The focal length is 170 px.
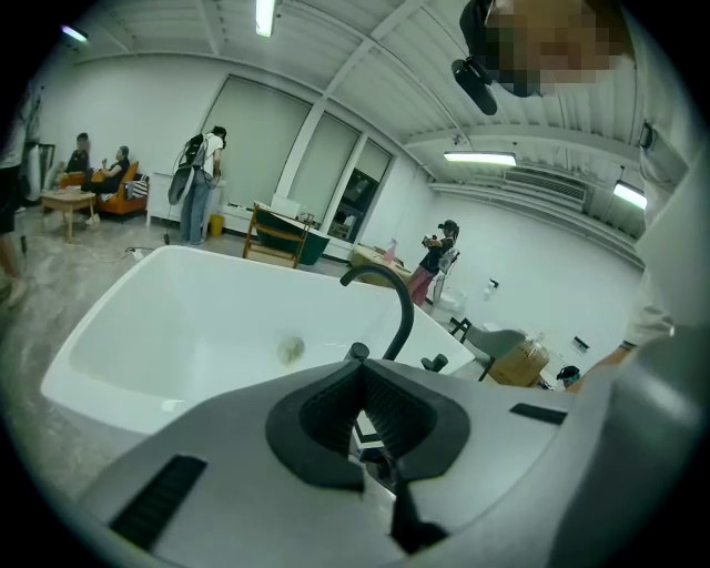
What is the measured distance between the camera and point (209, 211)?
68.64 inches

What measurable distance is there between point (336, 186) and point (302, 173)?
686 mm

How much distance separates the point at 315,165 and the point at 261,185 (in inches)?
39.93

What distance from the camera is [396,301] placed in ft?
4.018

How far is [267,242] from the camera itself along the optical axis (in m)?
2.158

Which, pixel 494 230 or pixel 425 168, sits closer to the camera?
pixel 494 230

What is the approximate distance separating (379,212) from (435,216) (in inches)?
56.73

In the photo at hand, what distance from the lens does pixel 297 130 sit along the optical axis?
84.52 inches

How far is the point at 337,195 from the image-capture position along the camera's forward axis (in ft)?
9.712

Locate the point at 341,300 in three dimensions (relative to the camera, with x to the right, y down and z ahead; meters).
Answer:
(-0.100, 0.110, 1.014)

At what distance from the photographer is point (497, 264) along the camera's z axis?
2.533 meters

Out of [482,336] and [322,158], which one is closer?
[482,336]

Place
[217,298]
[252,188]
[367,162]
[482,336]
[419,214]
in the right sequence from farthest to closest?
1. [419,214]
2. [367,162]
3. [252,188]
4. [482,336]
5. [217,298]

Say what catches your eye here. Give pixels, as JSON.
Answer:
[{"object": "tub", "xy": [168, 321]}]

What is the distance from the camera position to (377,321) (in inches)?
47.84

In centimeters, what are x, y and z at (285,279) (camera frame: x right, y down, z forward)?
(-36.3, -1.6, 80.7)

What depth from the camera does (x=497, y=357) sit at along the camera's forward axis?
97.5cm

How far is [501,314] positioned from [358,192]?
3.569 m
